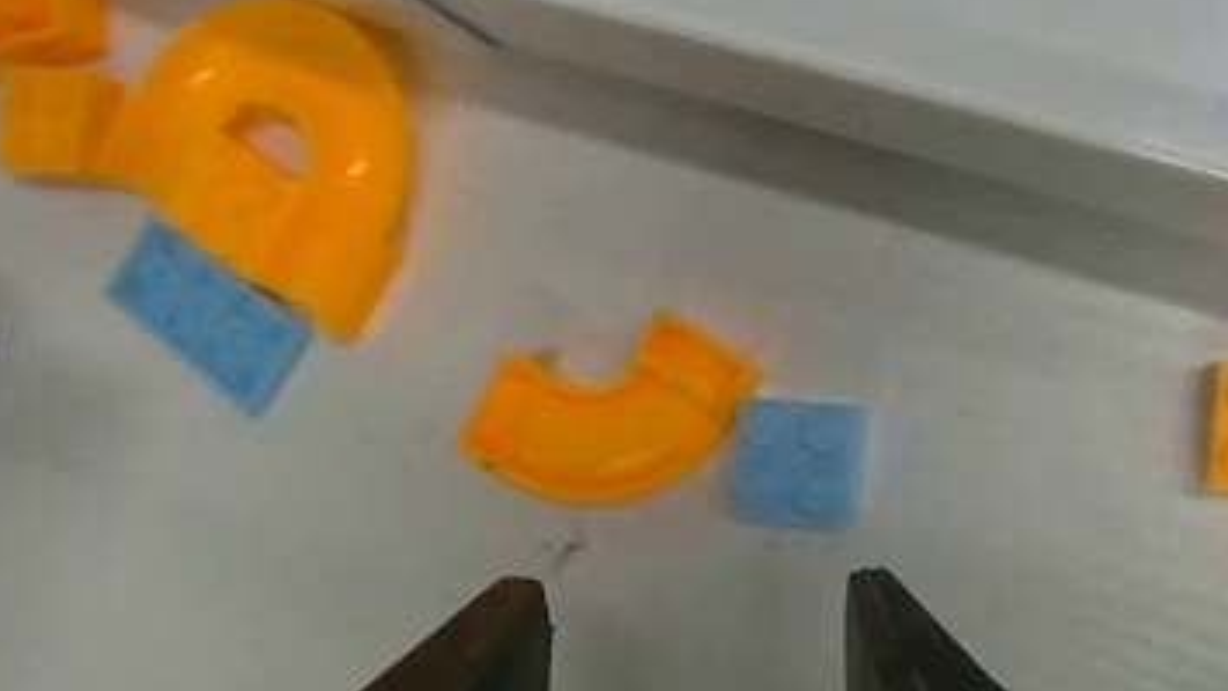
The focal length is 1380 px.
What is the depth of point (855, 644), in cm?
12.6
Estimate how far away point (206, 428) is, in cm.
20.9
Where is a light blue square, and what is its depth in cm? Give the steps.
Pixel: (799, 463)
Edges: (729, 456), (860, 470)
Size in pixels = √((860 - 729)² + (470 - 456)²) = 132 px
True size ≈ 1.8 cm
Distance = focal length · true size / size in pixels = 1380 · 1.8 / 132 = 18.8 cm
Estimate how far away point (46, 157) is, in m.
0.206
